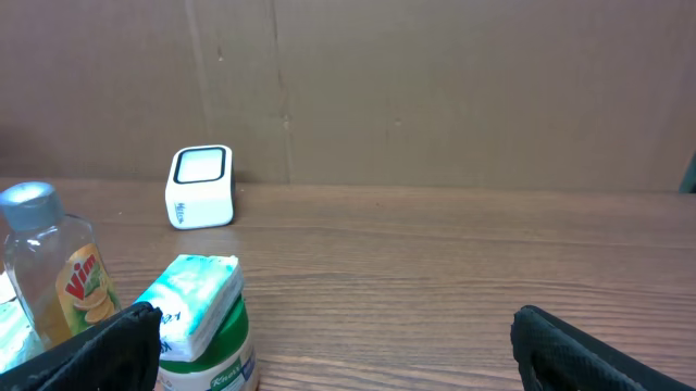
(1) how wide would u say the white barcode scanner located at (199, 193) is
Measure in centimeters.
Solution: approximately 9.4 centimeters
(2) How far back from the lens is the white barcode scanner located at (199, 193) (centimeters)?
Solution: approximately 49.1 centimeters
